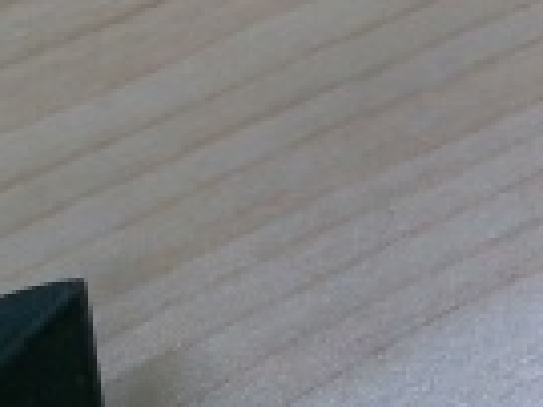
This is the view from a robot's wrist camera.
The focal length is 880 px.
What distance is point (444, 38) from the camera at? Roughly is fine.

12 centimeters

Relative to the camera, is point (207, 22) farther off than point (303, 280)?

Yes

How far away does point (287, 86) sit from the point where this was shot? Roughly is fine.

11 centimeters

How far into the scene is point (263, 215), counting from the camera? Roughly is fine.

11 centimeters

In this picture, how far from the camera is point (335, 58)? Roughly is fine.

12 centimeters

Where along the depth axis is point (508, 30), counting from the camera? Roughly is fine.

11 centimeters

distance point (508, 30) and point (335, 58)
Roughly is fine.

2 centimeters

